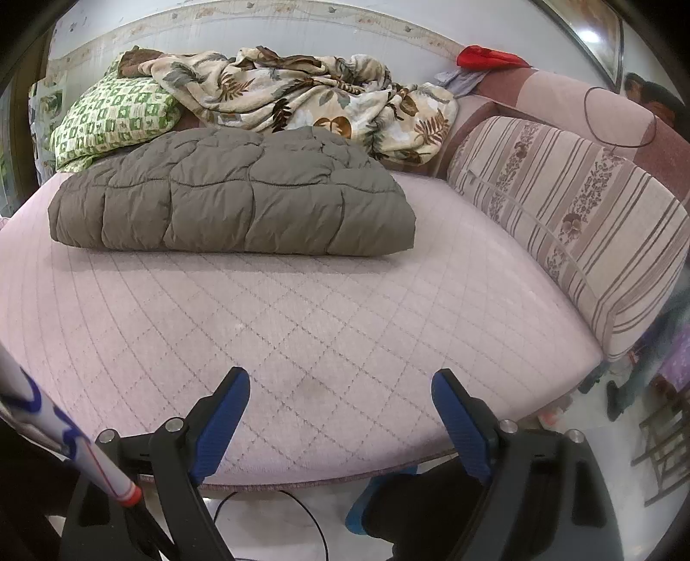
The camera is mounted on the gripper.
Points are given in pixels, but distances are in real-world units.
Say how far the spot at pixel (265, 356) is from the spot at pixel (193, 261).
15.9 cm

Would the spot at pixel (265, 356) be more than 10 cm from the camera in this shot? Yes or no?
yes

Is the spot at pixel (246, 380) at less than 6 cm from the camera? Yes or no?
no

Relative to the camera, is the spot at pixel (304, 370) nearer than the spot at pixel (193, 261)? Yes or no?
yes

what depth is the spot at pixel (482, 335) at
28.6 cm

